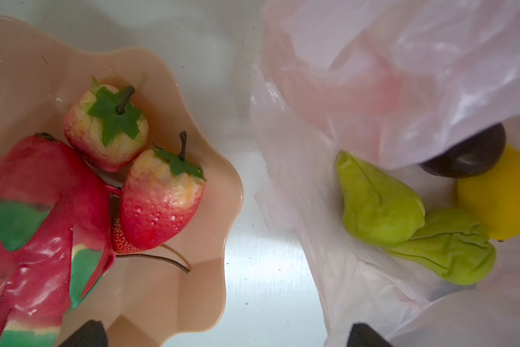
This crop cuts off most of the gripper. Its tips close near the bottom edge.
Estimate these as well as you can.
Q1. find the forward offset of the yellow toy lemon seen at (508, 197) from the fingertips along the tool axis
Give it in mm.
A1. 140 millimetres

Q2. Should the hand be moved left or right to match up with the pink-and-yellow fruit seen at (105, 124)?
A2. Left

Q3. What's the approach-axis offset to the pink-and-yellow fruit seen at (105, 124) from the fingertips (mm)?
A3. 98 millimetres

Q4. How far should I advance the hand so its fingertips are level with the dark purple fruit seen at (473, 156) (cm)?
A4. 14.1 centimetres

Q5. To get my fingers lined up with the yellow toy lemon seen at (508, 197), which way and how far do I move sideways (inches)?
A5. Right by 10.1 inches

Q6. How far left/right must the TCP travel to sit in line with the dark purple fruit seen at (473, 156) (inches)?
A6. Right by 8.2 inches

